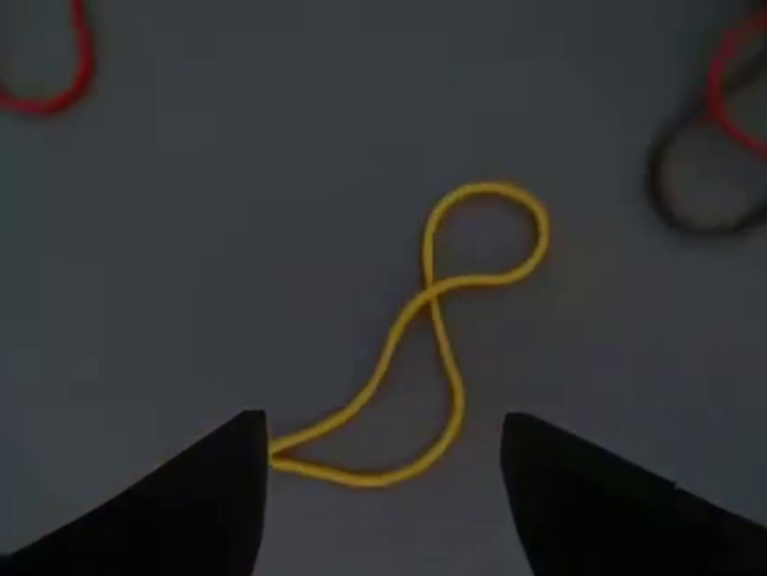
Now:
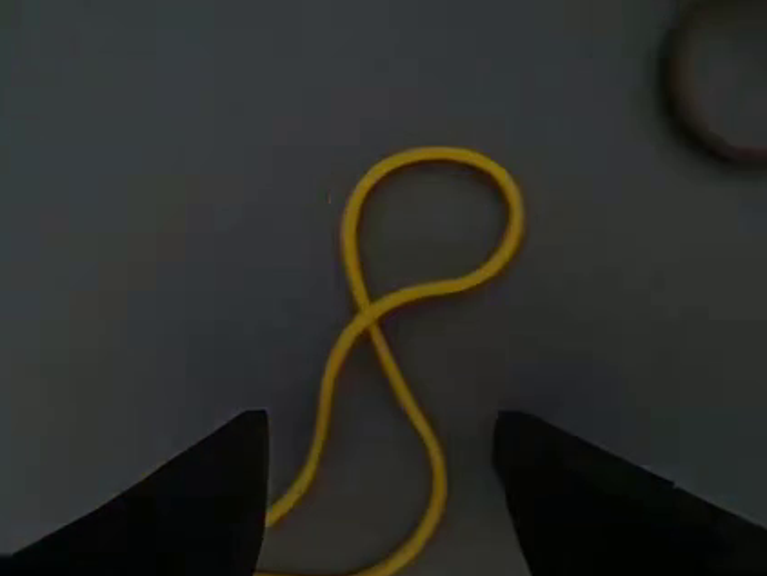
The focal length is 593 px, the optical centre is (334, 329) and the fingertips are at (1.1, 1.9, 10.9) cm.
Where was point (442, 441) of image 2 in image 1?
[465, 385]
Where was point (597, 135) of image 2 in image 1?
[603, 197]
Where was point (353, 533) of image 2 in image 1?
[389, 442]
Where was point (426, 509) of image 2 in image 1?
[444, 431]
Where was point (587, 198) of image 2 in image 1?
[590, 236]
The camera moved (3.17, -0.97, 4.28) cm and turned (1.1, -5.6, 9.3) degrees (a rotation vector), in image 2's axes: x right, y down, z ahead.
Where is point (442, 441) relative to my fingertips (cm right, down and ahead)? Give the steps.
Same point in image 1: (465, 385)
Lens distortion: small
With the camera's turn undone = (465, 385) rotated by (-1.1, 5.6, -9.3) degrees = (536, 371)
Disparity in x = 536 − 442 = 94 px
Pixels from centre = 536 − 334 = 202 px
Depth = (focal length × move right − pixels from centre × move ahead) / disparity = (593 × 3.17 − 202 × 4.28) / 94 = (1879.81 − 864.56) / 94 = 1015.25 / 94 = 10.8 cm
Right of the camera = (x − centre x) × depth / focal length = (442 − 334) × 10.8 / 593 = 2.0 cm
Down from the camera = (y − centre y) × depth / focal length = (441 − 329) × 10.8 / 593 = 2.0 cm
Offset = (right, down, depth) − fingertips = (2.0, 2.0, 10.8) − (1.1, 1.9, 10.9) = (0.9, 0.1, -0.1) cm
Between the fingers? yes
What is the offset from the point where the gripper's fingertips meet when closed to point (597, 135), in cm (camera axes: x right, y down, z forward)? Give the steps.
Same point in image 1: (603, 197)
Lens distortion: small
With the camera's turn undone = (603, 197) rotated by (-1.1, 5.6, -9.3) degrees = (649, 154)
Disparity in x = 649 − 597 = 52 px
Pixels from centre = 649 − 334 = 315 px
Depth = (focal length × move right − pixels from centre × move ahead) / disparity = (593 × 3.17 − 315 × 4.28) / 52 = (1879.81 − 1348.2) / 52 = 531.61 / 52 = 10.2 cm
Right of the camera = (x − centre x) × depth / focal length = (597 − 334) × 10.2 / 593 = 4.5 cm
Down from the camera = (y − centre y) × depth / focal length = (135 − 329) × 10.2 / 593 = -3.3 cm
Offset = (right, down, depth) − fingertips = (4.5, -3.3, 10.2) − (1.1, 1.9, 10.9) = (3.4, -5.2, -0.7) cm
Between the fingers? no
